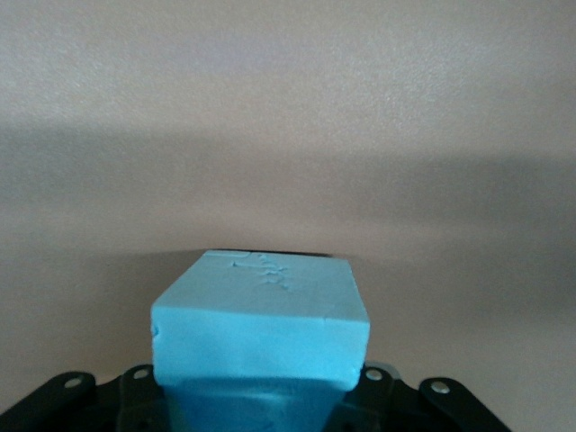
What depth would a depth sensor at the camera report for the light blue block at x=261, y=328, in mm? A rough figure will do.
Approx. 98 mm
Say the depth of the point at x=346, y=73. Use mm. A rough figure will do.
Approx. 141 mm
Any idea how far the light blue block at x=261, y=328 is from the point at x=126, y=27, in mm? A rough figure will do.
Approx. 120 mm
